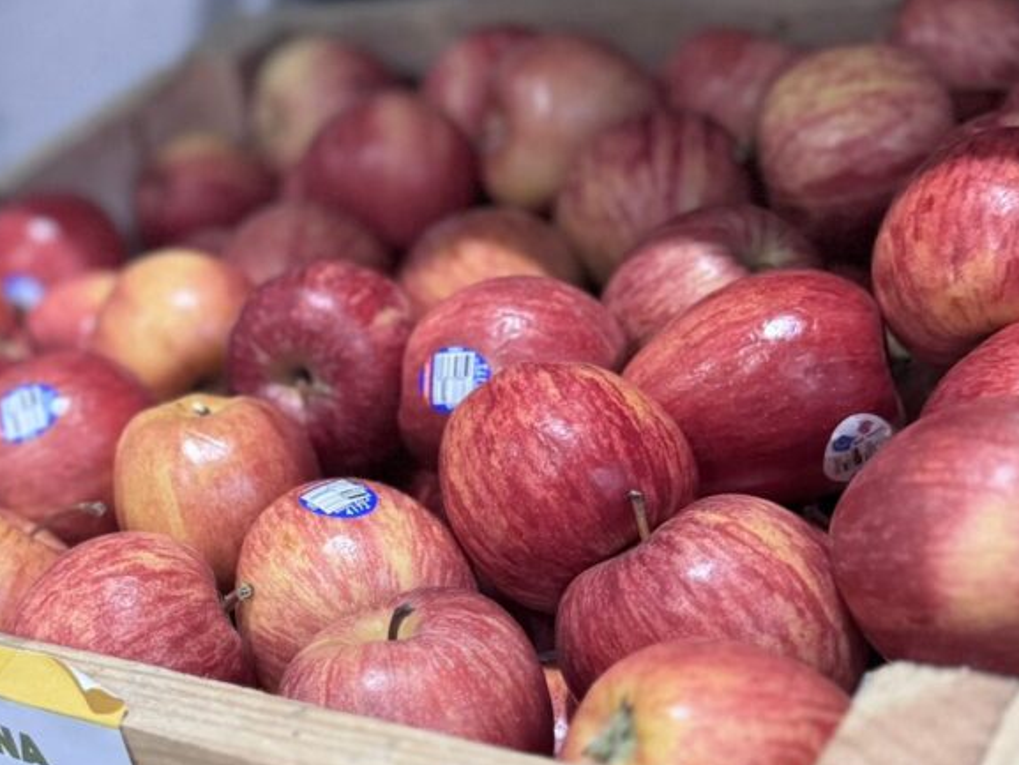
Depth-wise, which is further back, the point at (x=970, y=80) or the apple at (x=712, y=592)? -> point at (x=970, y=80)
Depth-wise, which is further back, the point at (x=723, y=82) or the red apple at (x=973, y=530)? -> point at (x=723, y=82)
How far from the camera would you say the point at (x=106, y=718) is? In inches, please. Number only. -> 22.9
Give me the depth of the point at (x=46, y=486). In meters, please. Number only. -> 0.789
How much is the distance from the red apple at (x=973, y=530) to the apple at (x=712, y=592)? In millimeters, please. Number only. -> 78
